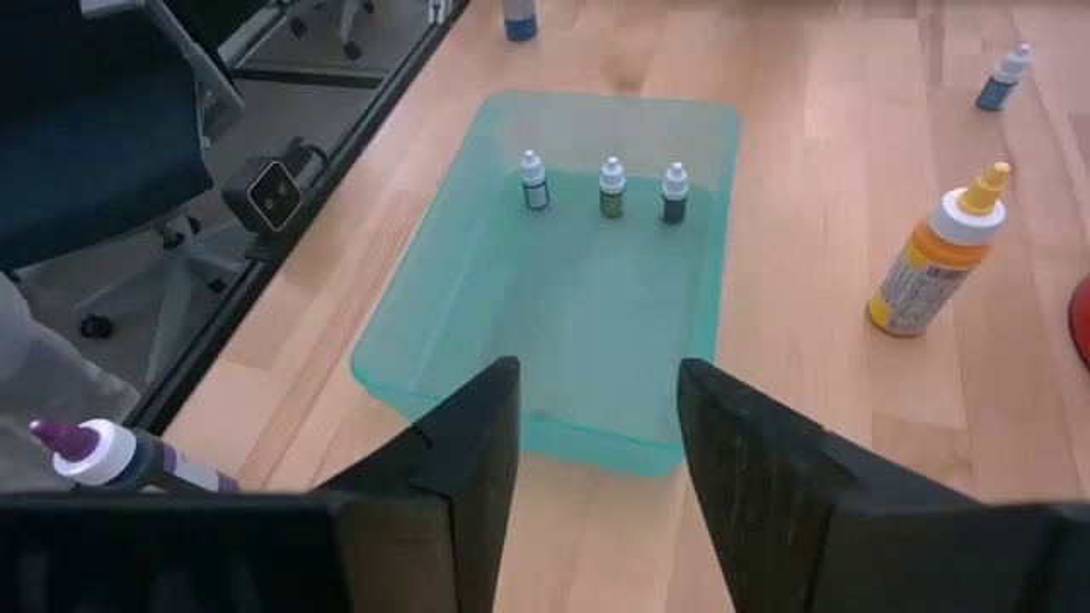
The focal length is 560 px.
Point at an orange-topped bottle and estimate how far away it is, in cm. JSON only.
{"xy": [947, 246], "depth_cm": 27.4}
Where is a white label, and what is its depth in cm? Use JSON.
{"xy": [917, 288], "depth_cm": 30.0}
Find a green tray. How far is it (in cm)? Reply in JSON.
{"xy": [573, 290], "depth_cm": 38.4}
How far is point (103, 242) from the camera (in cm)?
108.9
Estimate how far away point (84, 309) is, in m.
1.44
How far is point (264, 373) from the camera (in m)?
0.38
